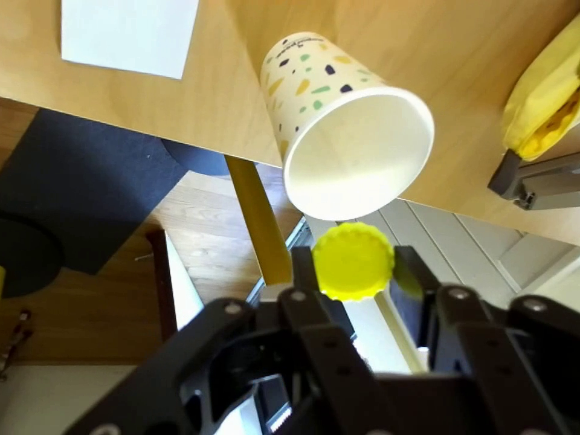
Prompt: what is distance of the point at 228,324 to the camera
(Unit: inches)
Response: 4.4 in.

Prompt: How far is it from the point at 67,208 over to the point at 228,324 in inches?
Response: 51.8 in.

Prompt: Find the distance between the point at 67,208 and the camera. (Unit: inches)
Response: 49.8 in.

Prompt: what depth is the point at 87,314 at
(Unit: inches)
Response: 65.6 in.

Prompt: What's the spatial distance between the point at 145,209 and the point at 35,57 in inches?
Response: 45.1 in.

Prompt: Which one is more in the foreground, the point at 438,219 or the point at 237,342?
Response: The point at 237,342.

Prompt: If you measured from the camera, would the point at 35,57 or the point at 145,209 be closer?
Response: The point at 35,57.

